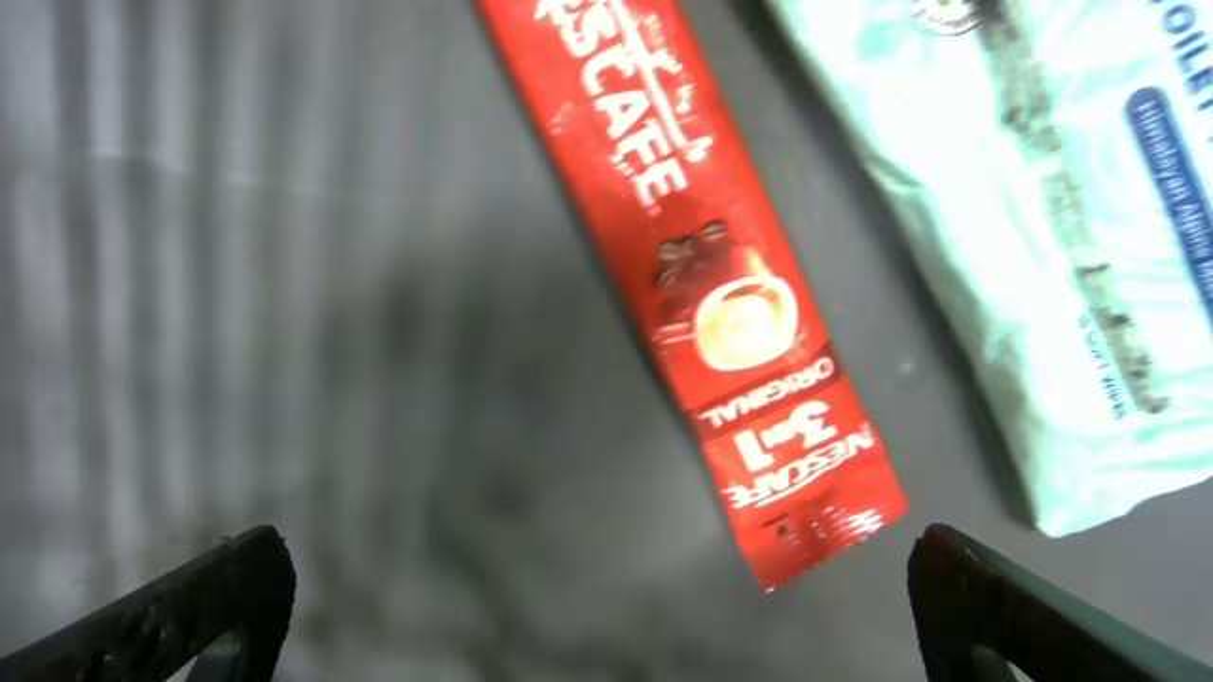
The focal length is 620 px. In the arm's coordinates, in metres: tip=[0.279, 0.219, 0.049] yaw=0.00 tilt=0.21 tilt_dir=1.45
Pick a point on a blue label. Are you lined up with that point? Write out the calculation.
Blue label: pixel (1176, 179)
Spot straight below the gripper: (599, 471)
Offset right in the picture ≈ 0.081 m
Offset up in the picture ≈ 0.058 m
Picture right, in the arm's axes = (cos(yaw), sin(yaw)) = (cos(0.00), sin(0.00)) = (1.000, 0.000)
Picture up, in the arm's axes = (-sin(yaw), cos(yaw)) = (0.000, 1.000)
Move = offset right × picture right + offset up × picture up = 0.081 × (1.000, 0.000) + 0.058 × (0.000, 1.000) = (0.081, 0.058) m
Goal = tip + move = (0.279, 0.219) + (0.081, 0.058) = (0.360, 0.277) m
Distance to move = √(0.081² + 0.058²) = 0.100 m
Lined up (within 0.02 m)? 0.100 ≥ 0.02, so no
